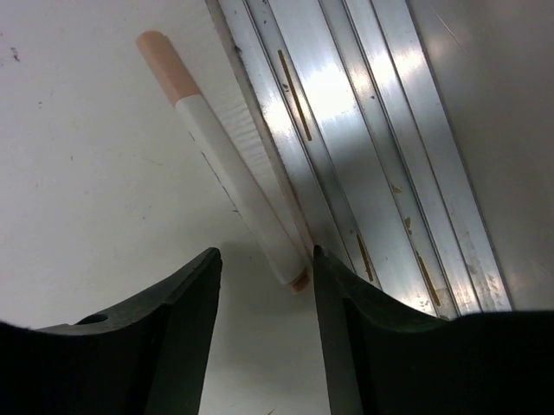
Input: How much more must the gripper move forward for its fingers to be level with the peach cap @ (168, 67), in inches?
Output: 2
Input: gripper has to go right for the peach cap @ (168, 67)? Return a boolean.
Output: false
